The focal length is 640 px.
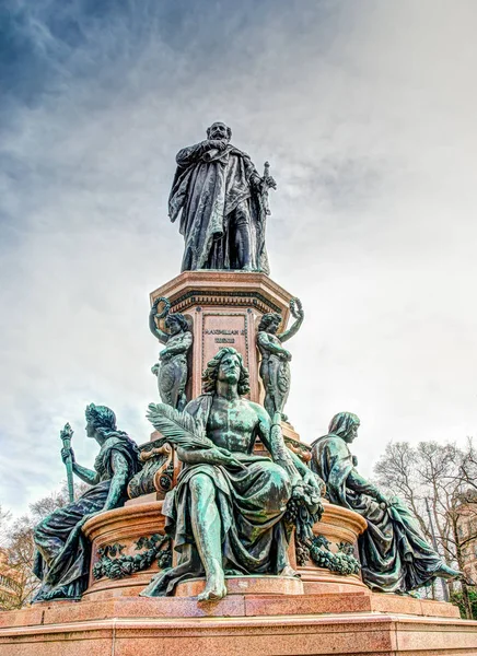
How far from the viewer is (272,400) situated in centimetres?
837

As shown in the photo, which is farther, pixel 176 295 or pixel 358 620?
pixel 176 295

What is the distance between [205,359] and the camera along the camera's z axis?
8398mm

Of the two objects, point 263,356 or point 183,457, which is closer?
point 183,457

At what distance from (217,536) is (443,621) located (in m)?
1.85

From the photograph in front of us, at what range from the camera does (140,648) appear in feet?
12.4

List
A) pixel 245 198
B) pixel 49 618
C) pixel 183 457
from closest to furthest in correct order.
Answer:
pixel 49 618
pixel 183 457
pixel 245 198

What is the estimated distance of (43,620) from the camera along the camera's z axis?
507 cm

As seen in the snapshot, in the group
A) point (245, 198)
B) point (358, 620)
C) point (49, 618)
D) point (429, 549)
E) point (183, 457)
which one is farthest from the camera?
point (245, 198)

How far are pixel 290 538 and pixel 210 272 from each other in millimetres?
4267

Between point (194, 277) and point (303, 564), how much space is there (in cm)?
420

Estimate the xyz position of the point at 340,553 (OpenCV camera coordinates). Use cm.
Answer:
(113, 250, 708)

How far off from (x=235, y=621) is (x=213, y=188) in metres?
7.80

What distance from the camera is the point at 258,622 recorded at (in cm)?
399

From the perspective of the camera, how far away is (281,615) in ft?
14.8

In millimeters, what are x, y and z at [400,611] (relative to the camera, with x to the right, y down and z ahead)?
(1463, 2557, 5750)

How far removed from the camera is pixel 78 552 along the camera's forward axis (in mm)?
7570

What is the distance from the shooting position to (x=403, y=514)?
332 inches

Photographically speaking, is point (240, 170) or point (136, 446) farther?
point (240, 170)

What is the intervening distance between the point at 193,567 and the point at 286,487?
1063 millimetres

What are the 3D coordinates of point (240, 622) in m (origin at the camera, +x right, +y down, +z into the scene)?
(0.01, 1.86, 4.02)

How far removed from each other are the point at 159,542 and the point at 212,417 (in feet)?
4.69

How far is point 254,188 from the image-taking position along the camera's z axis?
11078 millimetres
